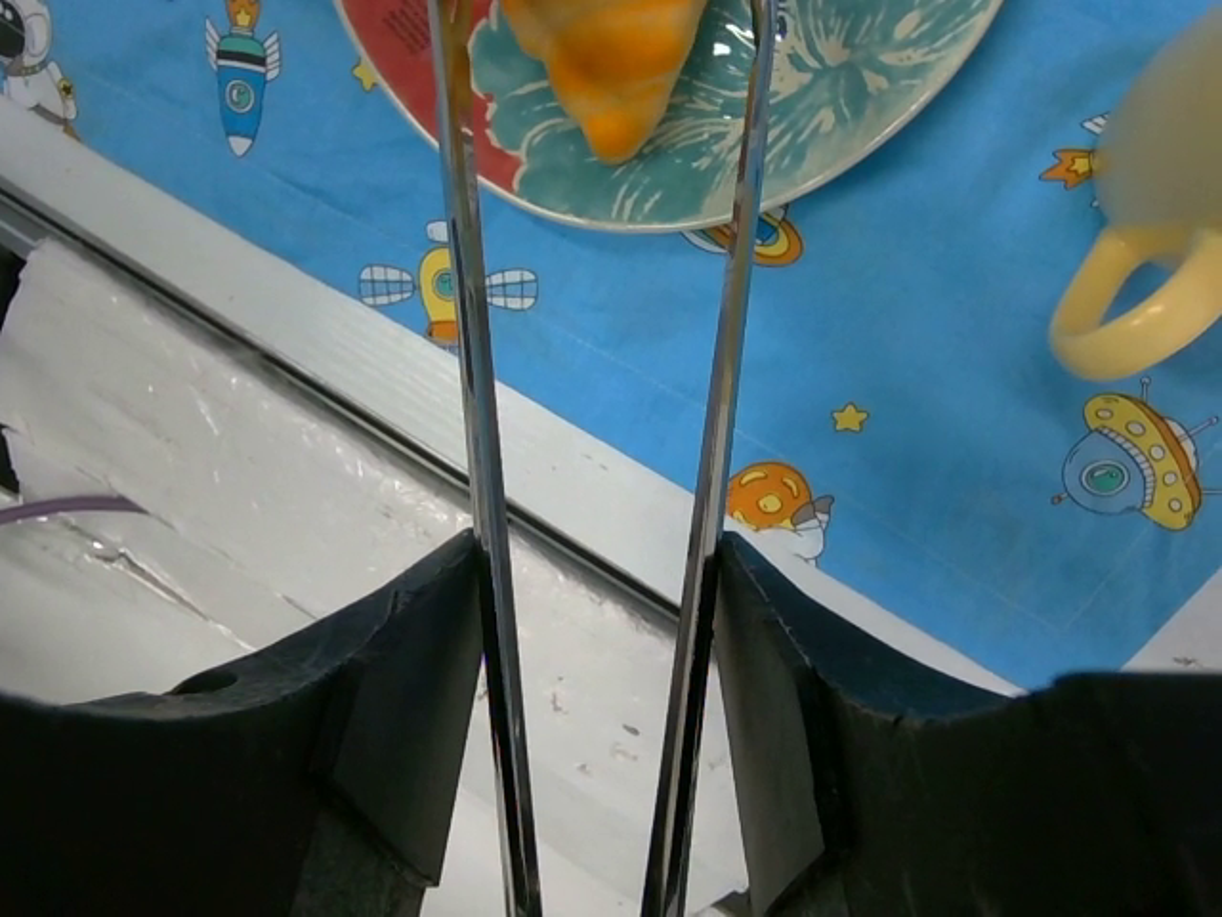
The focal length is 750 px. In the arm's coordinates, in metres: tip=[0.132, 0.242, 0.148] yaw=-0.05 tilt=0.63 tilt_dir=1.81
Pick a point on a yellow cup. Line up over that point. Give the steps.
Yellow cup: at (1146, 211)
Spot straight below the gripper: (691, 406)
Gap right in the image: about 0.123 m
Gap up in the image: about 0.066 m
Image right, in the arm's axes = (cos(yaw), sin(yaw)) = (cos(-0.05), sin(-0.05)) = (0.999, -0.050)
Image up, in the arm's axes = (-sin(yaw), cos(yaw)) = (0.050, 0.999)
Move = gap right * image right + gap up * image up = 0.123 * (0.999, -0.050) + 0.066 * (0.050, 0.999) = (0.126, 0.060) m
Target = tip + move = (0.132, 0.242) + (0.126, 0.060) = (0.258, 0.302) m
Distance to move = sqrt(0.126^2 + 0.060^2) = 0.140 m
Lined up to begin with (within 0.02 m)? 0.140 >= 0.02, so no
